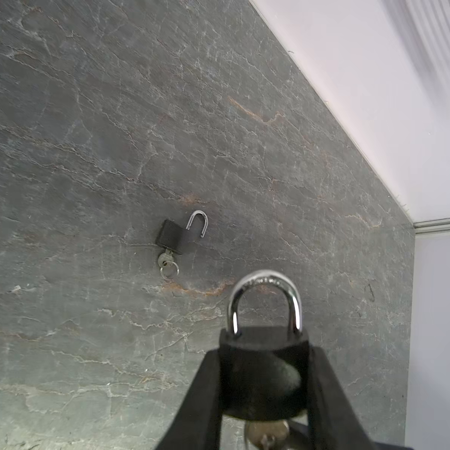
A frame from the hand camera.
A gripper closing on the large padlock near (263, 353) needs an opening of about 3.1 cm.
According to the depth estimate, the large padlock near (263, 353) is 8.4 cm from the camera.
